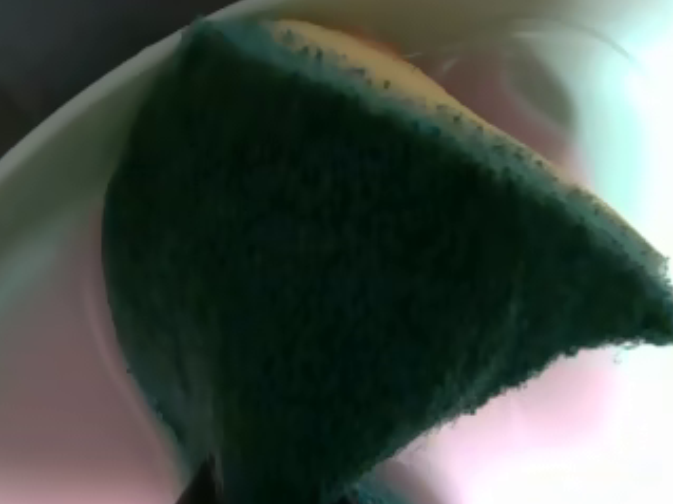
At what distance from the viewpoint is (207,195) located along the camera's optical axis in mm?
86

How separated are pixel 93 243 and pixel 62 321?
0.013 metres

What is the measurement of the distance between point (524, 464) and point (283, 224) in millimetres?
68

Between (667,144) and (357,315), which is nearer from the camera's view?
(357,315)

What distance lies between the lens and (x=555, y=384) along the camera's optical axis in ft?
0.386

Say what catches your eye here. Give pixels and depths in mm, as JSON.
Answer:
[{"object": "green sponge", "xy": [363, 275], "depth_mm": 76}]

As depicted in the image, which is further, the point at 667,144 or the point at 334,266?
the point at 667,144

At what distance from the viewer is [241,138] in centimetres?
8.4

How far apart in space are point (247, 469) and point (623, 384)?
0.072 m

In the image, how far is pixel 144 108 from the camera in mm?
91

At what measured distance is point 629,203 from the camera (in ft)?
0.370

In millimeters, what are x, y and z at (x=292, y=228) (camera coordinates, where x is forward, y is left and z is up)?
(80, 5, 3)

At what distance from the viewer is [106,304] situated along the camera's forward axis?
0.327 feet

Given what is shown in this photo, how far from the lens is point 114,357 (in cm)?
10.1

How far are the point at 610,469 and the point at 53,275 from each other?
3.94 inches

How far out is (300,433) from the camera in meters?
0.079

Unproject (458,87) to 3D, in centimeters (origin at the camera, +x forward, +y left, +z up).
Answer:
(10.3, -1.8, 2.4)
